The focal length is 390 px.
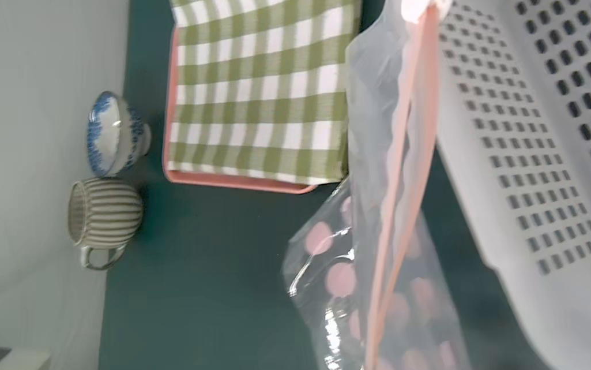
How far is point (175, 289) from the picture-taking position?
0.578m

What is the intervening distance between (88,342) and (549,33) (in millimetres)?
836

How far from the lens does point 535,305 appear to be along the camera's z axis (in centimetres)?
15.2

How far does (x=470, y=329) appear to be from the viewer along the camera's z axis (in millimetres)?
272

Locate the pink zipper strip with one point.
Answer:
(402, 184)

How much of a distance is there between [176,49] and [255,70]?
182 mm

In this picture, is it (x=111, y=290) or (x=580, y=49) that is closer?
(x=580, y=49)

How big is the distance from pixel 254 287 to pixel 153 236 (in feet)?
0.809

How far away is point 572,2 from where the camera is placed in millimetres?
232

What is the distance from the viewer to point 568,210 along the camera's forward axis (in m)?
0.191

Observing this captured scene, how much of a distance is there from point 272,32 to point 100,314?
0.594m

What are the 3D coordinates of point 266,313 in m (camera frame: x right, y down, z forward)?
(-0.028, 0.132, 0.438)

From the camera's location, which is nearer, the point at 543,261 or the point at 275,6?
the point at 543,261

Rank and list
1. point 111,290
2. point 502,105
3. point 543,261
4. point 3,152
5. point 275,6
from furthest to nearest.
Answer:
point 111,290
point 3,152
point 275,6
point 502,105
point 543,261

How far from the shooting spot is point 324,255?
374 mm

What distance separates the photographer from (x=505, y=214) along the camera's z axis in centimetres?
16.5

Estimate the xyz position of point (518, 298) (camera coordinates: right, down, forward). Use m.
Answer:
(0.097, 0.046, 0.154)

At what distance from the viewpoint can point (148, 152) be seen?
2.190 ft
